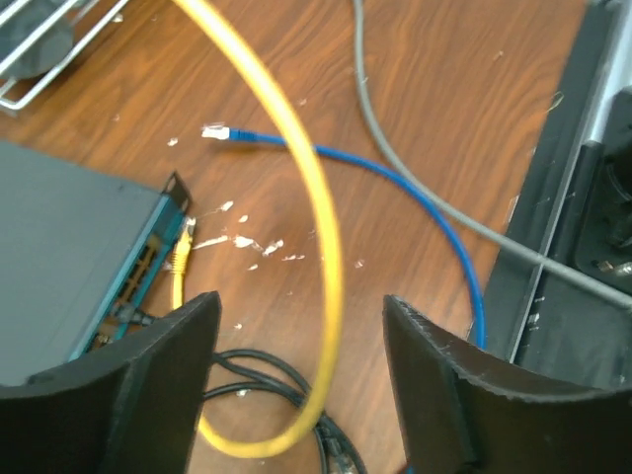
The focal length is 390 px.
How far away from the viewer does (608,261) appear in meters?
0.286

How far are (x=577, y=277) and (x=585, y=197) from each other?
76 mm

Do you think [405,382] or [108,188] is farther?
[108,188]

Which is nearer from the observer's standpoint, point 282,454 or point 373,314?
point 282,454

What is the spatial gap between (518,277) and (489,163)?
0.338 ft

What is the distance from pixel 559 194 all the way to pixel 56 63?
45.3cm

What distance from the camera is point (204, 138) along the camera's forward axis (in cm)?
33.7

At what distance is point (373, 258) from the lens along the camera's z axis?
0.295 metres

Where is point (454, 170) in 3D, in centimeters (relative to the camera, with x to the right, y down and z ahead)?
(11.3, -5.9, 32.7)

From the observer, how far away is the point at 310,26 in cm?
39.1

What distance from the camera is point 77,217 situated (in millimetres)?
258

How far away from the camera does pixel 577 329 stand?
27.1 cm

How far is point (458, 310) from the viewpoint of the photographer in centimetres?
28.0

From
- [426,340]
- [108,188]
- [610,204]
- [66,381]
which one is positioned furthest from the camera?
[610,204]

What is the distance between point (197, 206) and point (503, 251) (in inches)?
9.60

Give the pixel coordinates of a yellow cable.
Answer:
(321, 212)

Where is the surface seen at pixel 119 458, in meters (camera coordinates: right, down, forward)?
(-0.038, 0.042, 0.072)

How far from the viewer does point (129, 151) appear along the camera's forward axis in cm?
33.1
